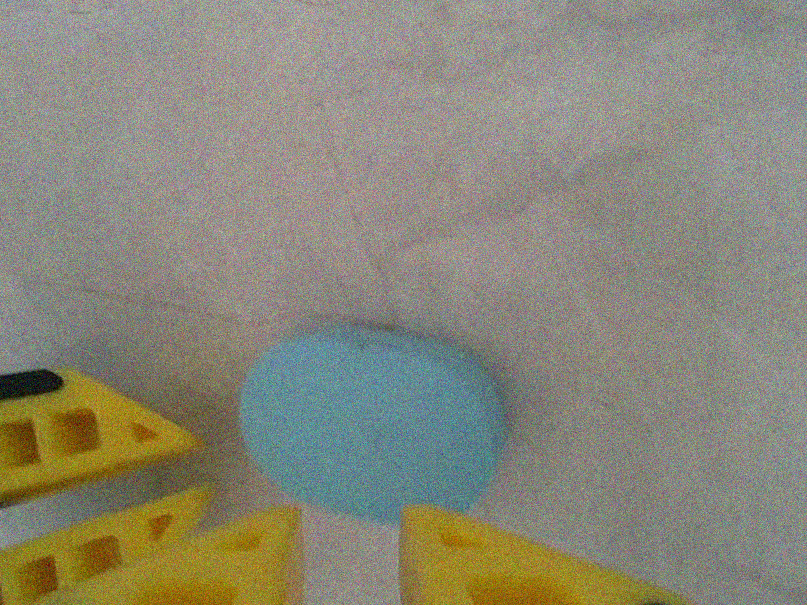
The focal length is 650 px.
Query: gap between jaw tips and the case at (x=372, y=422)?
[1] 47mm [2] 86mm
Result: 1
